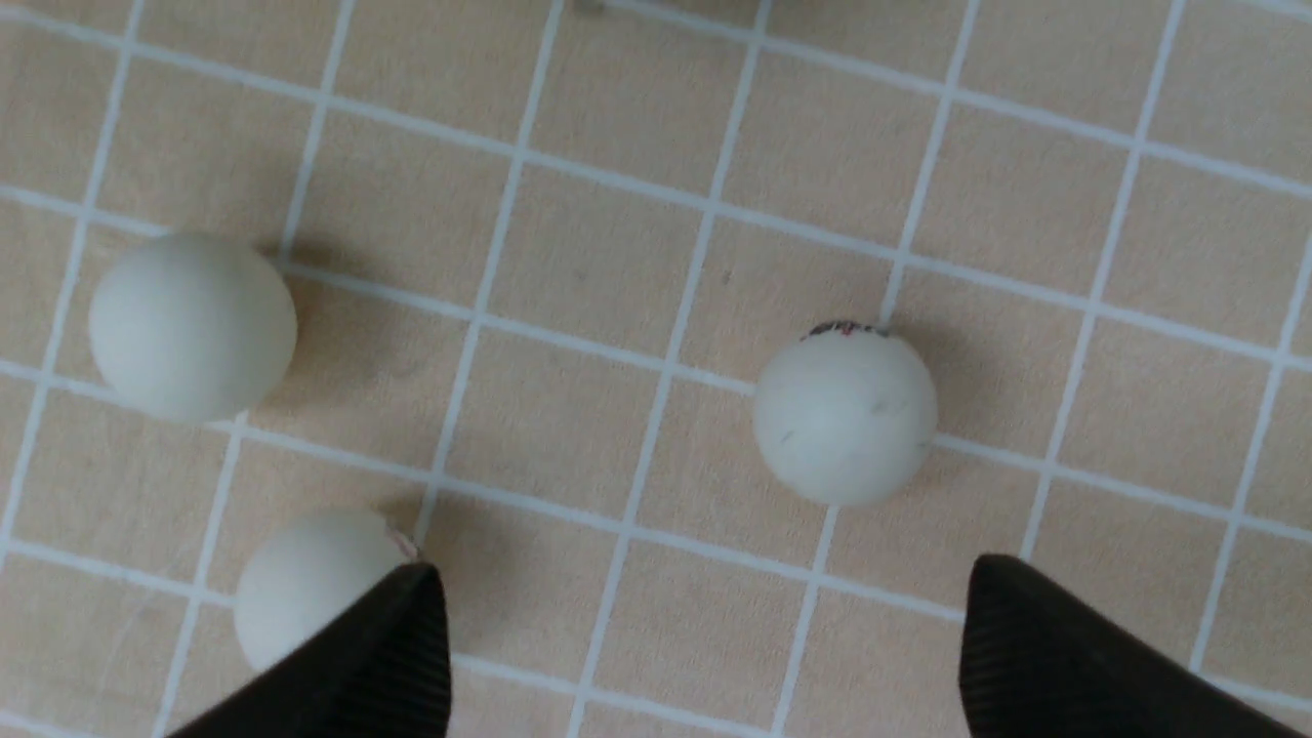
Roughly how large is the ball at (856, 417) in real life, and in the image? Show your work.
True size ≈ 3.8 cm
Endpoints: (756, 388), (931, 440)
Size in pixels = sqrt((931 - 756)^2 + (440 - 388)^2) = 183 px
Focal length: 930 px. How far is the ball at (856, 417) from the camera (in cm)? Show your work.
Distance = focal length * true size / size in pixels = 930 * 3.8 / 183 = 19.3 cm
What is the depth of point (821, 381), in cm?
19.1
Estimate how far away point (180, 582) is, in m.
0.23
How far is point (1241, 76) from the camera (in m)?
0.23
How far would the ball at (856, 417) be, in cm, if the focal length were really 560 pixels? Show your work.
Distance = focal length * true size / size in pixels = 560 * 3.8 / 183 = 11.6 cm
